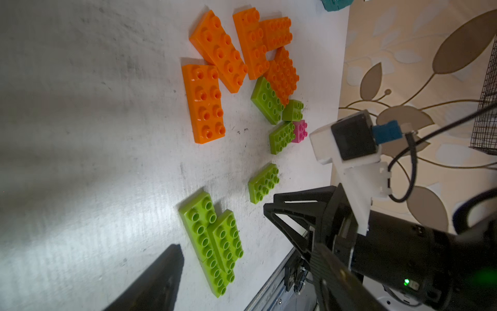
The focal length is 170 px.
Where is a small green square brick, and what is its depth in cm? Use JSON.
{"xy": [282, 135], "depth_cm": 27.2}
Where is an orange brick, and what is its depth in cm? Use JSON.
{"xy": [209, 39], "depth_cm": 15.1}
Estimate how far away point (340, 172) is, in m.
0.150
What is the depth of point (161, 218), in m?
0.150
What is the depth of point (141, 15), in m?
0.119
